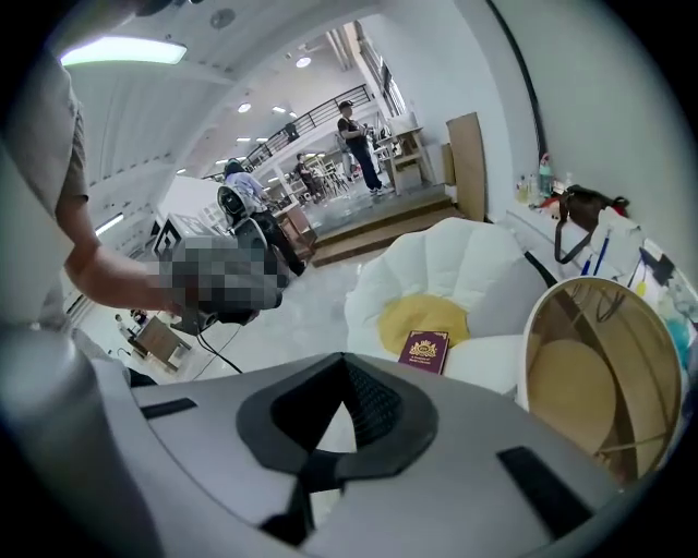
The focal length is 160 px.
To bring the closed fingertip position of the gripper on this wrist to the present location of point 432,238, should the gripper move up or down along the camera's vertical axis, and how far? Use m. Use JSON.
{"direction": "up", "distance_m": 0.242}

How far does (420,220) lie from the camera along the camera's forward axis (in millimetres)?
1719

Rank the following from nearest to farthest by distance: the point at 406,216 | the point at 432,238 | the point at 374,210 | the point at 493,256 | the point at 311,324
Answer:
the point at 493,256 < the point at 432,238 < the point at 311,324 < the point at 406,216 < the point at 374,210

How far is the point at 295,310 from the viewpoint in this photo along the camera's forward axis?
1.58 metres

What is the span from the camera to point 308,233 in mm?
2414

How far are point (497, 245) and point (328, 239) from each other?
1900 mm

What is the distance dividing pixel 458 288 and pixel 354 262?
1.20 meters

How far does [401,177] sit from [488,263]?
7.705 feet

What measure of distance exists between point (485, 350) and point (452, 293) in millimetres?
355

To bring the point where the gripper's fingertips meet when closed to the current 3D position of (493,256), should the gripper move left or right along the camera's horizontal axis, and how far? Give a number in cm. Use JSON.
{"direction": "right", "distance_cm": 58.9}

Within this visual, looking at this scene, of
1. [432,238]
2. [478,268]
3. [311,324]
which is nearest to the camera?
[478,268]

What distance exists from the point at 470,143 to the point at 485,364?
65.20 inches

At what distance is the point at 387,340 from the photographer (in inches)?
27.43

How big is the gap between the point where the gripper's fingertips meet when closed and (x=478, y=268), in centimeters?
74.3

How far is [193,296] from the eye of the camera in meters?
0.18

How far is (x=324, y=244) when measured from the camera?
225.2 cm

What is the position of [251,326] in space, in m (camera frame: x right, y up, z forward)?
(-1.072, -0.589, 1.670)

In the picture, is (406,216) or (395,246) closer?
(395,246)

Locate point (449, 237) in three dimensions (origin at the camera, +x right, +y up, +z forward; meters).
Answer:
(0.499, 0.180, 0.709)

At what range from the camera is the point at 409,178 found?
231.0 centimetres

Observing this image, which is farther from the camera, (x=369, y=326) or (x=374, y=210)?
(x=374, y=210)

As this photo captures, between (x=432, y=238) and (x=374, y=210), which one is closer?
(x=432, y=238)

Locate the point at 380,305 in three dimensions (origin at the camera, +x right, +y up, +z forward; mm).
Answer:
(177, -165, 845)

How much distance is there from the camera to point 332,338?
1.13 m

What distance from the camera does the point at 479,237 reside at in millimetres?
592

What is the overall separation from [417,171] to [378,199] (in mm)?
775

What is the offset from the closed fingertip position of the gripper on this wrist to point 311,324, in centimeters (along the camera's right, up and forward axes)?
(-28.5, -36.4, 122.3)
